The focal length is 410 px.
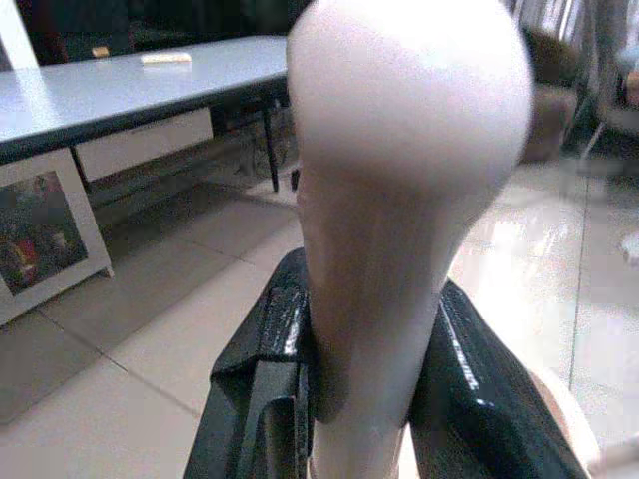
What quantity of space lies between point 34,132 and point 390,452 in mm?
644

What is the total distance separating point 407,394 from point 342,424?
0.02 metres

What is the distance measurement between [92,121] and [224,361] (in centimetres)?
65.2

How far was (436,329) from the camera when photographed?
2.61 inches

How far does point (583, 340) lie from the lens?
3.433 ft

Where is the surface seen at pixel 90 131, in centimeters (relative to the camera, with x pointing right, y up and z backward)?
(-34.3, 16.4, -60.0)

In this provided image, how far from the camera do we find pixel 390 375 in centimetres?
6.5

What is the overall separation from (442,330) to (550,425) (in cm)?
1.9

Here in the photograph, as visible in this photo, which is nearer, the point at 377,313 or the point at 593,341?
the point at 377,313

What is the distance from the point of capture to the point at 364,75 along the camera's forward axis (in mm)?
61

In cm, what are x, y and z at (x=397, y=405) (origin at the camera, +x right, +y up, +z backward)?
(1.3, -2.8, -6.9)

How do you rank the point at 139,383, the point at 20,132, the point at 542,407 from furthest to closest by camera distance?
the point at 139,383 → the point at 20,132 → the point at 542,407

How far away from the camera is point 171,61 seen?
3.362ft

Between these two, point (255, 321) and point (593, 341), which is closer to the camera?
point (255, 321)

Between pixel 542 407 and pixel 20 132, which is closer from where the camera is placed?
pixel 542 407

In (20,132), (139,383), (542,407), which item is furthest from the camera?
(139,383)

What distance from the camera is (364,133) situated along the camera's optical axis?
0.06 meters

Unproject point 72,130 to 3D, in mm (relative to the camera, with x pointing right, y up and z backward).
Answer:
(-358, 160, -580)

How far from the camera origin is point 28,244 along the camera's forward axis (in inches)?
44.39

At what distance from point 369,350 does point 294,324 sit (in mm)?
13

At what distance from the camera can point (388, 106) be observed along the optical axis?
2.40 inches

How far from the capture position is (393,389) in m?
0.07

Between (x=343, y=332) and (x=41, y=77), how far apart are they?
3.656ft
